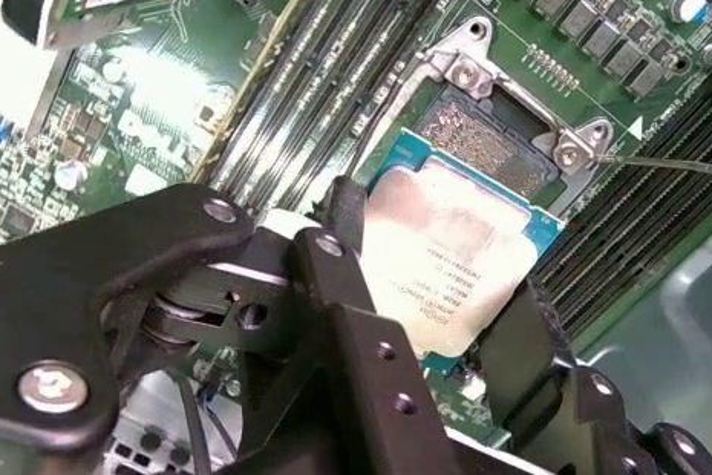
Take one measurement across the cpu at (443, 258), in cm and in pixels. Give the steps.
Physical size ≈ 4.4 cm
Opposite edges: (363, 210), (510, 298)
Apparent size = √((510 − 363)² + (298 − 210)²) = 171 px
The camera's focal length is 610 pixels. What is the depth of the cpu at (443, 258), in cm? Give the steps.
Distance from the camera = focal length × physical size / apparent size = 610 × 4.4 / 171 = 15.7 cm
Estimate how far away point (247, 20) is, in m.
0.200
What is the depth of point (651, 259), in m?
0.236
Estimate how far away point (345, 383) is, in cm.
8.1
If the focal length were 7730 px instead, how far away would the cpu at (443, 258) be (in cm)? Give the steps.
Distance from the camera = focal length × physical size / apparent size = 7730 × 4.4 / 171 = 198.9 cm
